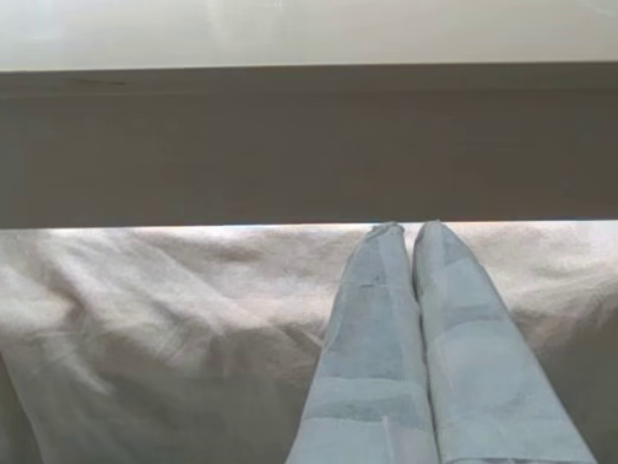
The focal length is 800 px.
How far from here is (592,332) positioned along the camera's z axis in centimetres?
68.3

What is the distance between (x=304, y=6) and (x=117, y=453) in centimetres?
48.1

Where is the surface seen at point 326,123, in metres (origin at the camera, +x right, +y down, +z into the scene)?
(0.010, -0.056, 0.428)

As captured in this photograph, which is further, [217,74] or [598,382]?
[598,382]

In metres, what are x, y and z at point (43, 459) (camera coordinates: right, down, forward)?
(-0.253, 0.219, 0.765)

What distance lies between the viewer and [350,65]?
16.06 inches

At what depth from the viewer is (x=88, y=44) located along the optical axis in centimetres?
43.9

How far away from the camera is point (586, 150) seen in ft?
1.42

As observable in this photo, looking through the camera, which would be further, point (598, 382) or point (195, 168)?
point (598, 382)

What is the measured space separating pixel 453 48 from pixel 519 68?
3.6 cm

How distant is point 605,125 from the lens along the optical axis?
424 mm

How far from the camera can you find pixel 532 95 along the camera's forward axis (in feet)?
1.36

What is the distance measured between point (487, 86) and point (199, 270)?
41.4 centimetres

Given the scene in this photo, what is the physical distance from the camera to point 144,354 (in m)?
0.73

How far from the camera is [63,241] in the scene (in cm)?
76.2

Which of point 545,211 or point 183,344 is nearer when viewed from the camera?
point 545,211

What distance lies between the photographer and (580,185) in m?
0.45

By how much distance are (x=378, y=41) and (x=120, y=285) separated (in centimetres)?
41.7

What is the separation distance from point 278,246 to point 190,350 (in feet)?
0.41

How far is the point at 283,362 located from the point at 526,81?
0.39 meters

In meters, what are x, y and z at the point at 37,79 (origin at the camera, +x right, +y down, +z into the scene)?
(-0.137, -0.076, 0.420)
